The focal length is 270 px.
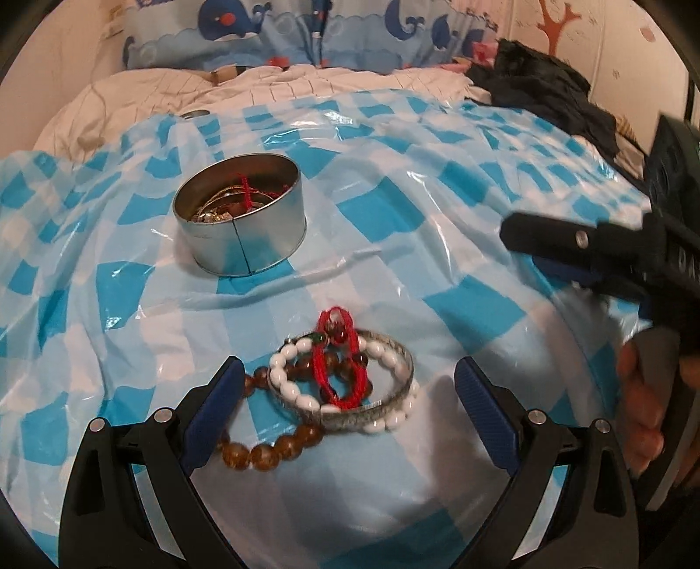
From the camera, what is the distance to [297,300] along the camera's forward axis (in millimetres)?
170

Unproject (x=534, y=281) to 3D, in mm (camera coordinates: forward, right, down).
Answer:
(173, 145, -3)

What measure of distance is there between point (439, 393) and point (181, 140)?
0.417 m

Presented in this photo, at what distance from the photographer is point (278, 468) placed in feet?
0.304

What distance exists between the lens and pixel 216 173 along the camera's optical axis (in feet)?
0.663

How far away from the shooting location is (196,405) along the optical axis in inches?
2.84

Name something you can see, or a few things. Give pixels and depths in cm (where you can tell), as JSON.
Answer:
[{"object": "red cord", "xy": [339, 372]}, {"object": "blue checked plastic sheet", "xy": [393, 244], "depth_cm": 20.1}, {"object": "white bead bracelet", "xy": [302, 396]}, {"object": "whale-print pillow", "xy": [271, 39]}, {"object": "white quilt", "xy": [262, 91], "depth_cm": 58.2}, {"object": "round metal tin", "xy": [243, 216], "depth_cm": 15.6}]

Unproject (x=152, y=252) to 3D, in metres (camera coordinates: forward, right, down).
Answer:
(0.178, -0.161, -0.027)

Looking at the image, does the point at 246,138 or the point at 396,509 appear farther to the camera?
the point at 246,138

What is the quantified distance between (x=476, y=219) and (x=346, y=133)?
263 mm

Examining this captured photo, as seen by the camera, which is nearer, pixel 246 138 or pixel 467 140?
pixel 467 140

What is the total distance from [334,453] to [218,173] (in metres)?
0.228

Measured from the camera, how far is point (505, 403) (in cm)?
7.2

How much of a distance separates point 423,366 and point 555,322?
0.355 ft

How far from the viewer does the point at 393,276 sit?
0.596 ft

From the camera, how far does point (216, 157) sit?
301 millimetres

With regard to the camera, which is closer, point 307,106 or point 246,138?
point 246,138

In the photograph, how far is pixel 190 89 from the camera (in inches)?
23.78
